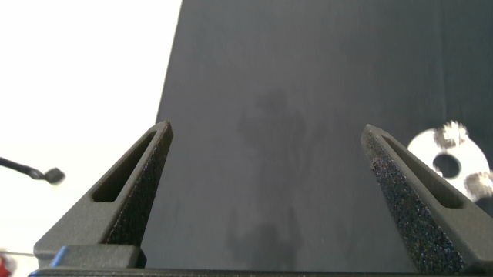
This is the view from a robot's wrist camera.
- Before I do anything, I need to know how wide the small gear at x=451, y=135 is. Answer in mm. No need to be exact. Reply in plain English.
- The small gear at x=451, y=135: about 44mm.
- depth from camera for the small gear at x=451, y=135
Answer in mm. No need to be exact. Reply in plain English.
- It's about 471mm away.
